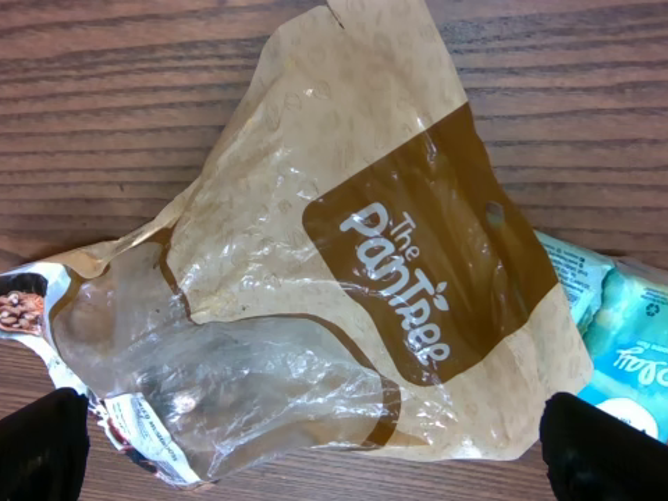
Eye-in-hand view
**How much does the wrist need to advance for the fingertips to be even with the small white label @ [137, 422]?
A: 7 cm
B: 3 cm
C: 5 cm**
A

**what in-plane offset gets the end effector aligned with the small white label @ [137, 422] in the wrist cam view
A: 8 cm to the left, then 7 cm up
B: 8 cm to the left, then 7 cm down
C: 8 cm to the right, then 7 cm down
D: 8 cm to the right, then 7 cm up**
B

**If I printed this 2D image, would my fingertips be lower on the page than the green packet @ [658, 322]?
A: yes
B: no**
A

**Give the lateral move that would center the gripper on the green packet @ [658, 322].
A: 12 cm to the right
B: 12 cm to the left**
A

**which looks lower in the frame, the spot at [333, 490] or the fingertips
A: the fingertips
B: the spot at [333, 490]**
B

